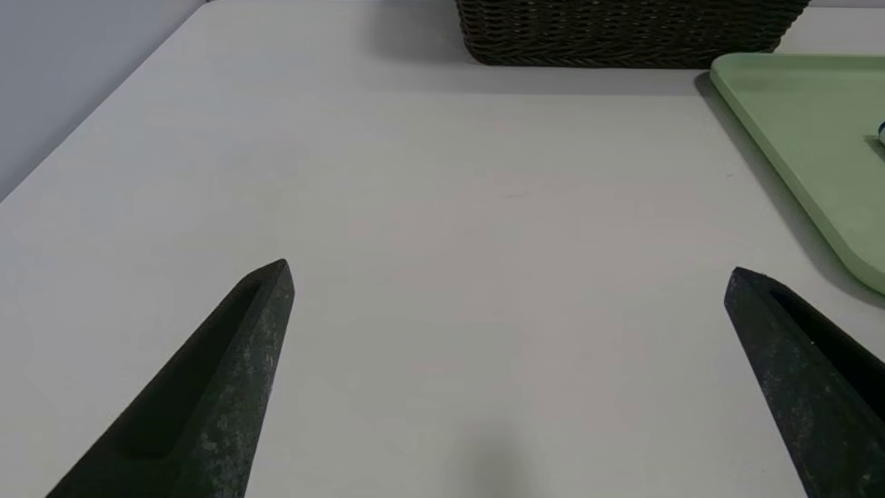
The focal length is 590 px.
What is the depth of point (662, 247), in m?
0.28
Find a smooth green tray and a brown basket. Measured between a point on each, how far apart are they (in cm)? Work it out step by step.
Smooth green tray: pixel (813, 101), depth ≈ 39.8 cm
Brown basket: pixel (664, 17), depth ≈ 41.1 cm
Difference across the image ≈ 11.7 cm
Depth difference = 41.1 − 39.8 = 1.3 cm
Total distance = √(difference across the image² + depth difference²) = √(11.7² + 1.3²) = 11.8 cm
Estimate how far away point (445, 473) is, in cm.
19.6
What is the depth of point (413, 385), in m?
0.22
